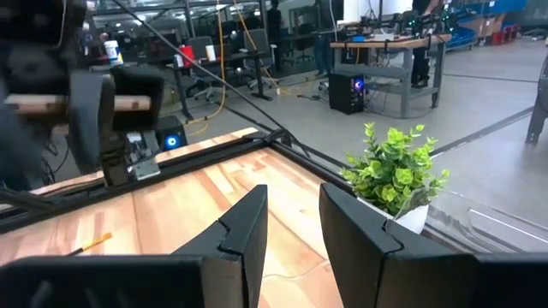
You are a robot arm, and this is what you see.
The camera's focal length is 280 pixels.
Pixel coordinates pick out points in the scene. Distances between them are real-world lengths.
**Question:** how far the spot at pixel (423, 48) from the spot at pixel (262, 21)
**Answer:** About 267 cm

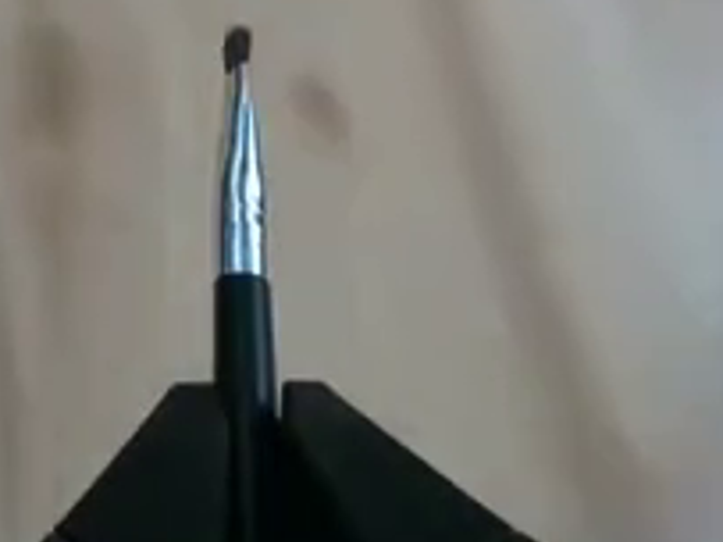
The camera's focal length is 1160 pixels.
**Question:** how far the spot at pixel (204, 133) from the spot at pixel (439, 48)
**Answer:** About 7 cm

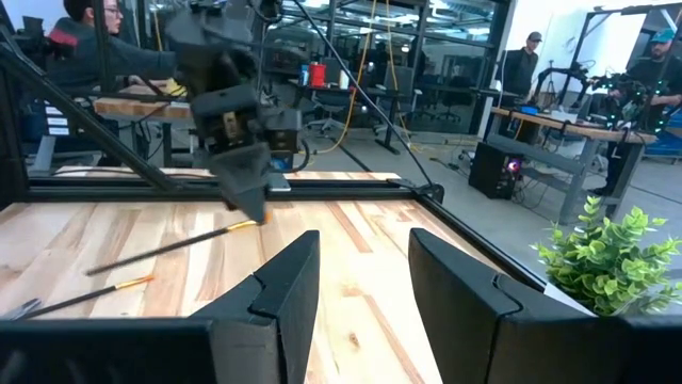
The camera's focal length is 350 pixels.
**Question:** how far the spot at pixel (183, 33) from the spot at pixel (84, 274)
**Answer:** About 30 cm

